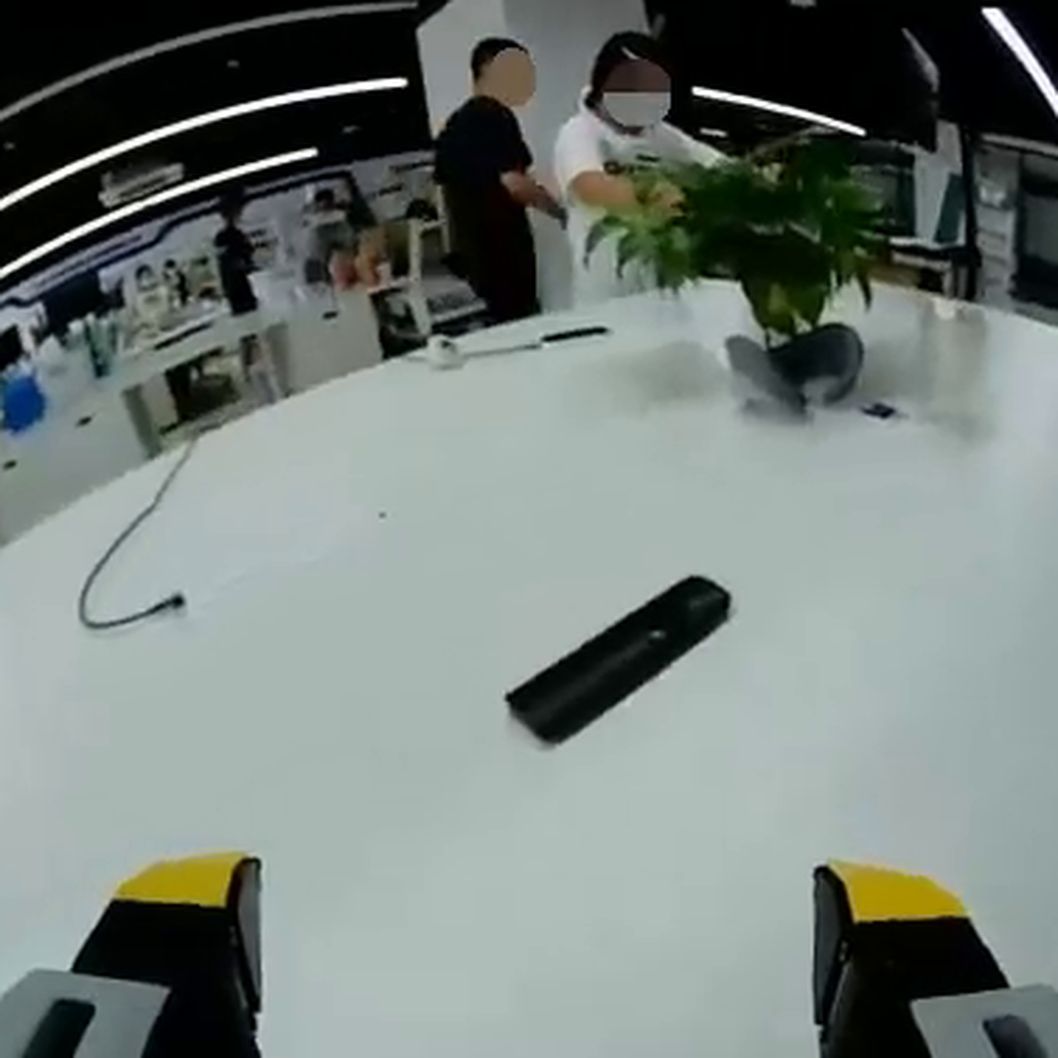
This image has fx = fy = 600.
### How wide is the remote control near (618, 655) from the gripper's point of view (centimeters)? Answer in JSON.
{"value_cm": 4.0}

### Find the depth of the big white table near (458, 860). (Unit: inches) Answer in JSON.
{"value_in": 9.8}

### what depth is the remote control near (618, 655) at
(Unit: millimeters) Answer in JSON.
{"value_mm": 330}

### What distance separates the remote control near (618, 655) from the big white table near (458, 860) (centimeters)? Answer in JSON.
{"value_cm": 14.3}

